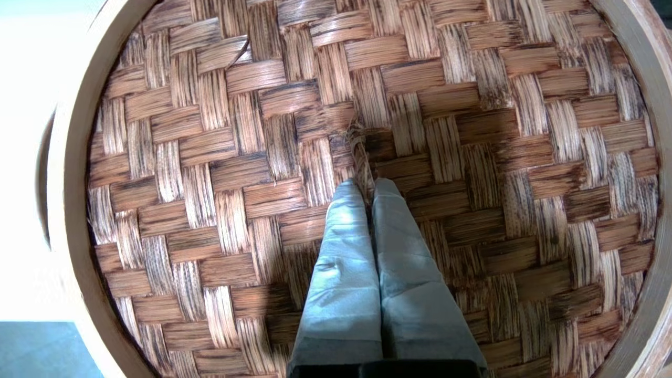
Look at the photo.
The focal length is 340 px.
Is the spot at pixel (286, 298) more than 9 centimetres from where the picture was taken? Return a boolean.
True

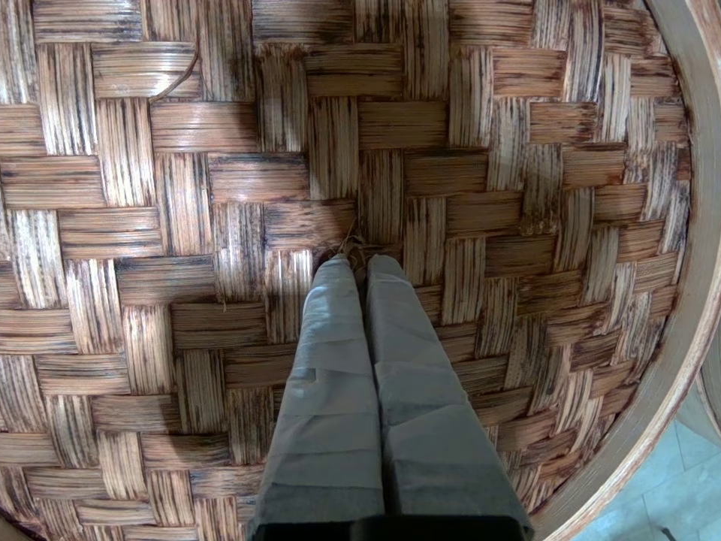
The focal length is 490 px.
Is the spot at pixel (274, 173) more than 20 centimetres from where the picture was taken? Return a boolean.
False

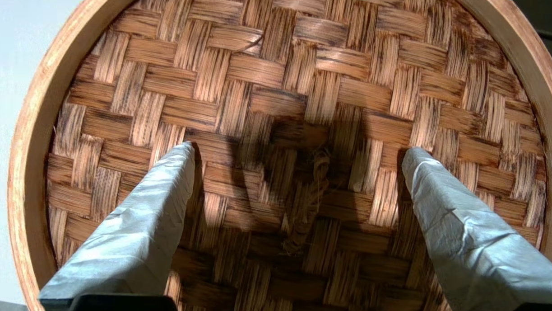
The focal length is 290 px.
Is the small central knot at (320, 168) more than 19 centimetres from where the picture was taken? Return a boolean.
False

